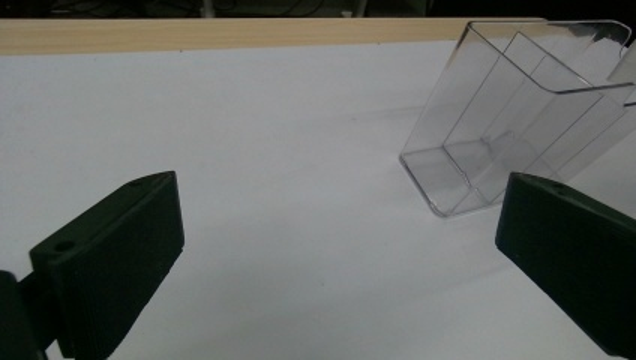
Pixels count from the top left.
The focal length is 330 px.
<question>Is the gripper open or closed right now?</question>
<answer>It's open.</answer>
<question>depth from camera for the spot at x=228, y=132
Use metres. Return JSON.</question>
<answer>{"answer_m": 0.230}</answer>
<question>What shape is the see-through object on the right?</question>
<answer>It is a boxy, rectangular shape with rounded corners and an open top.</answer>
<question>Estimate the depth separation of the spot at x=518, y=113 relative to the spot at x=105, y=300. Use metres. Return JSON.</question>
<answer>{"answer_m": 0.087}</answer>
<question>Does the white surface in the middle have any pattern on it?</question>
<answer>No, it looks plain, with only faint shadows and a few tiny specks.</answer>
